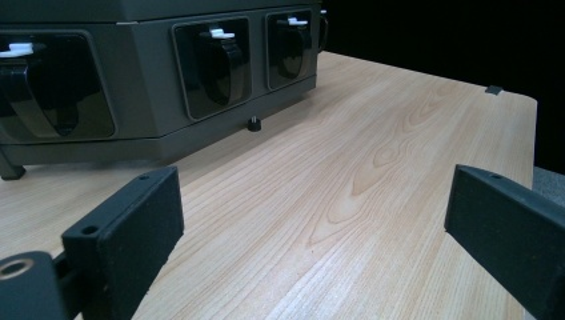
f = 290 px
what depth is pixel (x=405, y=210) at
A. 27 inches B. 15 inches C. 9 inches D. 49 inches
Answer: C
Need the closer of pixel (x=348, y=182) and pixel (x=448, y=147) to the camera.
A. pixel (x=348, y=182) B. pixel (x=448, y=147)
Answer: A
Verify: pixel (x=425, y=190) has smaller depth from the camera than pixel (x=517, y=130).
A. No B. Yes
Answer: B
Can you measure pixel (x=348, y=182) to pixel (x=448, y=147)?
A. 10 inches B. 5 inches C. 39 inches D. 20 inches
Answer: B
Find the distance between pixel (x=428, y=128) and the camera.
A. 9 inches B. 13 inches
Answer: B
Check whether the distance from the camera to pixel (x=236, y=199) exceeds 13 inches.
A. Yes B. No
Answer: B
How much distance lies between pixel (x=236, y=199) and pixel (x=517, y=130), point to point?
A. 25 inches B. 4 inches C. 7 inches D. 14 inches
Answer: D
